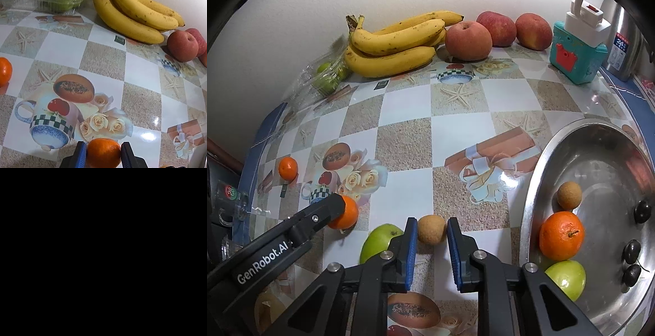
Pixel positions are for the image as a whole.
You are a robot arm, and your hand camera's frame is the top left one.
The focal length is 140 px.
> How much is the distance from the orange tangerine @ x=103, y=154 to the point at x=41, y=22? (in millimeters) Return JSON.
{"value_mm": 236}
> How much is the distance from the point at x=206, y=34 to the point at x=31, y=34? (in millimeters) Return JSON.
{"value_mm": 466}
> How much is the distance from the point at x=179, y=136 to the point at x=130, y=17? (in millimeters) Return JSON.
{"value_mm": 230}
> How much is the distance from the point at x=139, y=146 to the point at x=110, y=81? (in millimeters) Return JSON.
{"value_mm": 98}
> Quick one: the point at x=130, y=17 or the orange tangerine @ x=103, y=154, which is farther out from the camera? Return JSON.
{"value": "point at x=130, y=17"}
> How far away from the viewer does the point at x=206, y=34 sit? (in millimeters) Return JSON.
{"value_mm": 341}
